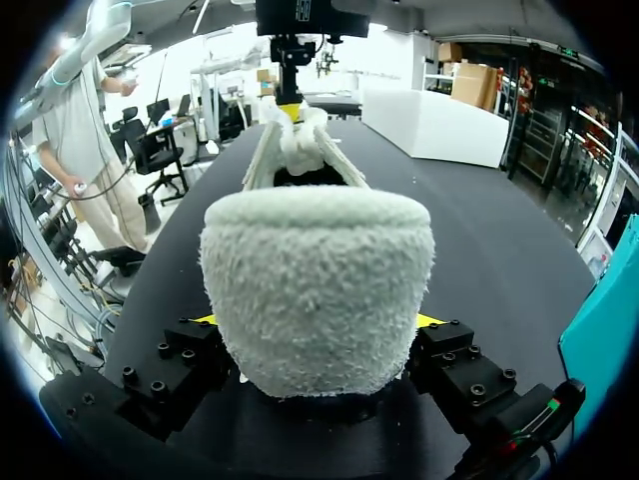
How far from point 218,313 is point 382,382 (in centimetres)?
6.2

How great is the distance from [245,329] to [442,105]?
461 millimetres

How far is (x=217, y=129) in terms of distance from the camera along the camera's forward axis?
1759 mm

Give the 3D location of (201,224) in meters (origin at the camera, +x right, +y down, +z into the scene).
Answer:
(-0.137, -0.013, 0.214)

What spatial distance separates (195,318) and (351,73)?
4.31 m

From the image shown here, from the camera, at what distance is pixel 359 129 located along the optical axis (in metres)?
0.56

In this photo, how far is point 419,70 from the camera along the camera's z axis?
3.25 m

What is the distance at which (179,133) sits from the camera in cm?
181.6

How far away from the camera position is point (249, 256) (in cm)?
4.9

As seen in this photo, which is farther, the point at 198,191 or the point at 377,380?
the point at 198,191

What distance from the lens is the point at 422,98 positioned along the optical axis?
0.987 ft

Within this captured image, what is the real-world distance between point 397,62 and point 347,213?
16.157 feet

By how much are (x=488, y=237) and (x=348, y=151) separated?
0.29 meters

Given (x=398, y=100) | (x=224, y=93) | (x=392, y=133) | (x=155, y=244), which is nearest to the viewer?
(x=155, y=244)

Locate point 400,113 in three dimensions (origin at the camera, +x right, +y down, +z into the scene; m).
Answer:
(0.175, -0.269, 0.386)

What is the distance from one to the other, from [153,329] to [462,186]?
1.465 ft

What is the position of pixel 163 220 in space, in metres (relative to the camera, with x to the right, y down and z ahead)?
(-1.407, -0.138, 1.497)

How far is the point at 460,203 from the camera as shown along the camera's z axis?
0.26m

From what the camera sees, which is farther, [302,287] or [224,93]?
[224,93]

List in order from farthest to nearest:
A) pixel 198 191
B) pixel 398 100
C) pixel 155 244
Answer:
1. pixel 398 100
2. pixel 198 191
3. pixel 155 244

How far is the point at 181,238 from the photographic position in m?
0.20

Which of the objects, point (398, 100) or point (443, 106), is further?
point (398, 100)

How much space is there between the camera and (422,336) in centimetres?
7.3
